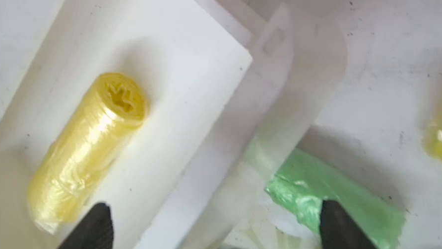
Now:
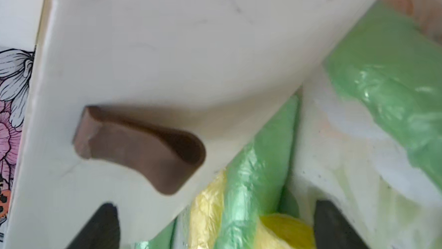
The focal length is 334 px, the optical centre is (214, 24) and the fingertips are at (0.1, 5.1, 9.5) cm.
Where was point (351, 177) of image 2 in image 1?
[257, 232]
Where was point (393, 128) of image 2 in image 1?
[286, 205]
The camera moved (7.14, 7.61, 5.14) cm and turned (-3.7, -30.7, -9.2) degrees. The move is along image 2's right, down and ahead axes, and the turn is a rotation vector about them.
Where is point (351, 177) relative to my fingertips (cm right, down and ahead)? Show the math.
In image 1: (257, 232)
Lens distortion: small, but non-square pixels can throw off triangulation
Depth by eye ≈ 16.7 cm
Right of the camera ≈ 6.8 cm
Down from the camera ≈ 7.1 cm
From the fingertips = (right, down, depth) − fingertips = (6.8, 7.1, 16.7) − (0.1, 5.1, 9.5) = (6.7, 2.0, 7.2) cm
Between the fingers? no
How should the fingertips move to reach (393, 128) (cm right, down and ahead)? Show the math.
In image 1: (286, 205)
Lens distortion: small, but non-square pixels can throw off triangulation
Depth by eye ≈ 12.0 cm
Right of the camera ≈ 6.4 cm
Down from the camera ≈ 3.5 cm
From the fingertips = (right, down, depth) − fingertips = (6.4, 3.5, 12.0) − (0.1, 5.1, 9.5) = (6.3, -1.6, 2.5) cm
Between the fingers? no
